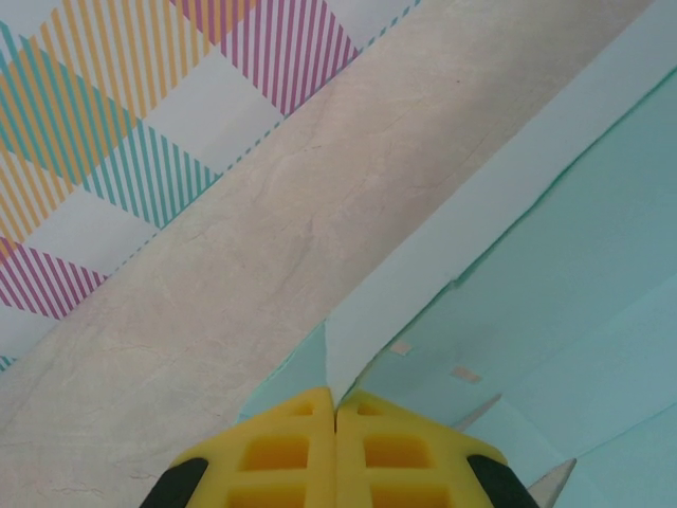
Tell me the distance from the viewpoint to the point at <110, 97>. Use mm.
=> 324 mm
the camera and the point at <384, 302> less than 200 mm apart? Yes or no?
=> yes
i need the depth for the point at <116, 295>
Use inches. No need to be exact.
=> 16 in
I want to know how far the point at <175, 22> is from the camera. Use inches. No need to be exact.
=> 12 in
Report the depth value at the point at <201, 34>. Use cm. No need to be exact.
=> 31 cm
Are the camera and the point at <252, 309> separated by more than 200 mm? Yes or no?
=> yes
